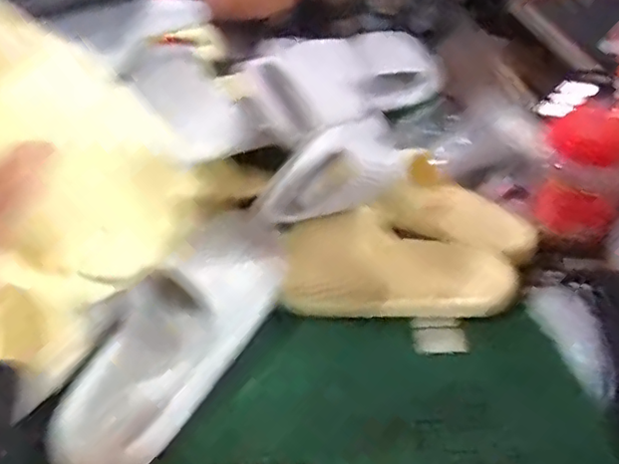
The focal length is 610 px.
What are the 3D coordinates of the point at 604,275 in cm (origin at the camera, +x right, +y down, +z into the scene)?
(26.7, 3.9, 55.6)

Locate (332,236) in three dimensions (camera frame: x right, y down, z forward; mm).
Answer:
(22, 4, 586)

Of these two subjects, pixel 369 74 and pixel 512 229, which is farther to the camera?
pixel 369 74

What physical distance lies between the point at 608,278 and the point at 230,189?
0.354m

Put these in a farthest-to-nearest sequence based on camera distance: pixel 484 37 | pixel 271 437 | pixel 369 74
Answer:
pixel 484 37, pixel 369 74, pixel 271 437

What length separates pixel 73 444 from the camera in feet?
1.467

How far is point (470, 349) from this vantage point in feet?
1.830

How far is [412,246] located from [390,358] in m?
0.115

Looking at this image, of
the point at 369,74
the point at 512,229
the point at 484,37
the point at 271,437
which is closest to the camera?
the point at 271,437

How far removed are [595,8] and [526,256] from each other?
98.6 centimetres

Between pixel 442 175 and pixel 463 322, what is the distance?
18.1cm

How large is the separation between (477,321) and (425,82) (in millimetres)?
463

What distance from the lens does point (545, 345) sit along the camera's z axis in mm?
541

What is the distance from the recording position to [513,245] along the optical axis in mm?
636

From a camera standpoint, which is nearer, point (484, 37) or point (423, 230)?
point (423, 230)

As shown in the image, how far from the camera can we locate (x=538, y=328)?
1.797 feet

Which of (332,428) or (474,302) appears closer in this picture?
(332,428)

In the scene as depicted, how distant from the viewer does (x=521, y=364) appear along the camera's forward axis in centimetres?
53.9

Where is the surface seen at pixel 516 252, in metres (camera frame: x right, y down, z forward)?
(0.213, 0.021, 0.631)

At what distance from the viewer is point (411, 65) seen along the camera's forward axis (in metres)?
0.918

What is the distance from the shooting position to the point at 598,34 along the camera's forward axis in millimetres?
1415

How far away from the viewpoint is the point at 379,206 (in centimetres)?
66.5

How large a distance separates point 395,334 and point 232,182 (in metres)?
0.209
